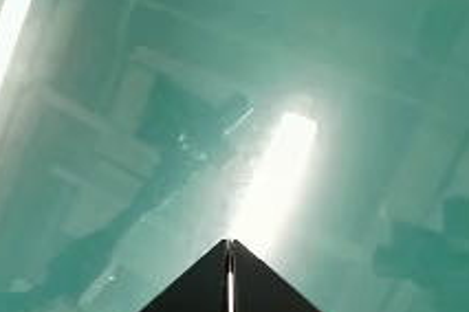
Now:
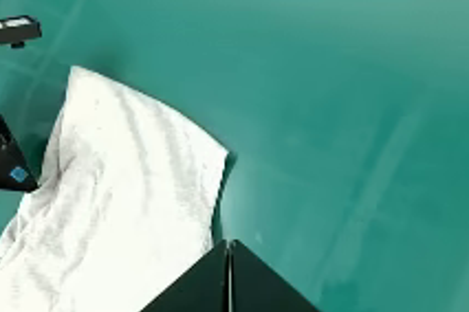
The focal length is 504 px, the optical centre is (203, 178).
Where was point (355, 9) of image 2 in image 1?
out of view
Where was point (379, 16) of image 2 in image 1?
out of view
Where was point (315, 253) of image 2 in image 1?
out of view
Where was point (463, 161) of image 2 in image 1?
out of view
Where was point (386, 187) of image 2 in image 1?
out of view
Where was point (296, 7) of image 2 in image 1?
out of view
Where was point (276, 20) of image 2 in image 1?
out of view
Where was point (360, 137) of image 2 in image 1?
out of view
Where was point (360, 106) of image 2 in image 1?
out of view
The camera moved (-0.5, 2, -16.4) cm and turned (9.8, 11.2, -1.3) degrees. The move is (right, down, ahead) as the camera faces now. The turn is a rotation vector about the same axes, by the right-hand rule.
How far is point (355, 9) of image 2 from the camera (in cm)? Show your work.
In image 1: out of view, so can't triangulate
Depth by eye ≈ 54.6 cm
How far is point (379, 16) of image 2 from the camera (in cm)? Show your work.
In image 1: out of view, so can't triangulate
Depth by eye ≈ 53.8 cm
